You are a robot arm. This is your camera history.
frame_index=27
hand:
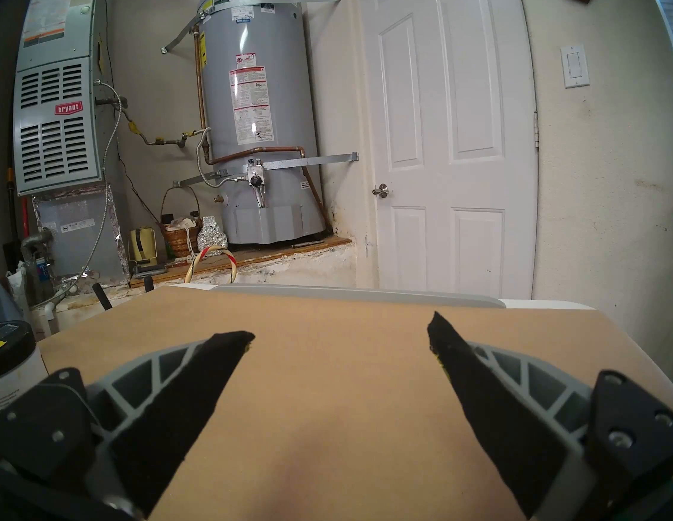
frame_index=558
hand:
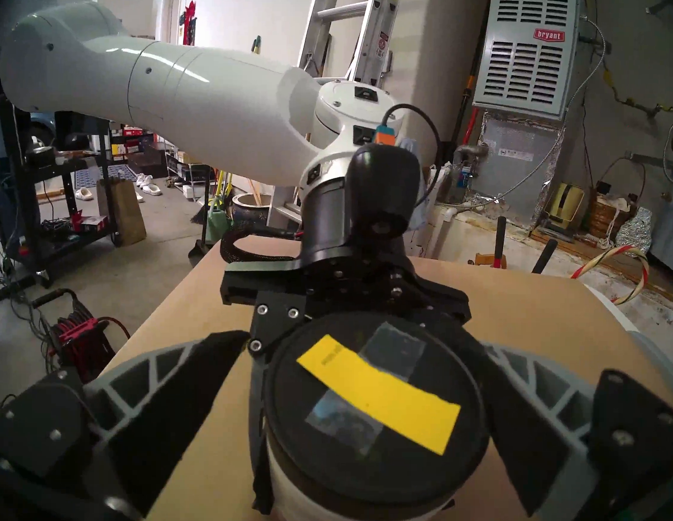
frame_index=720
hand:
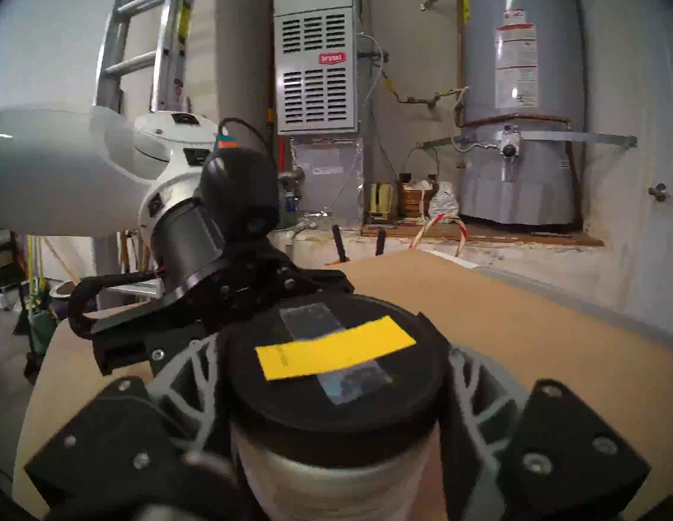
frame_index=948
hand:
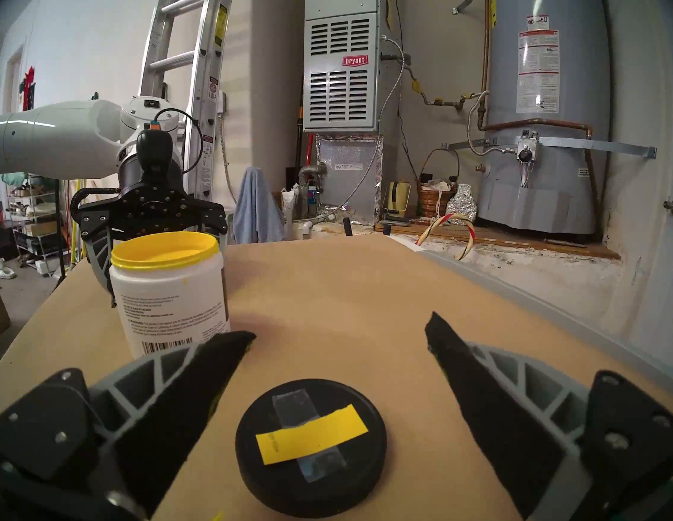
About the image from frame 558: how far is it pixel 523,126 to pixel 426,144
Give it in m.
~0.48 metres
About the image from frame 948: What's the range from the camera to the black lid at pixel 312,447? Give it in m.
~0.13 metres
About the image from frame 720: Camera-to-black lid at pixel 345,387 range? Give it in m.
~0.08 metres
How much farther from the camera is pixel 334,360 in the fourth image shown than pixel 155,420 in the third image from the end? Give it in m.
0.14 metres
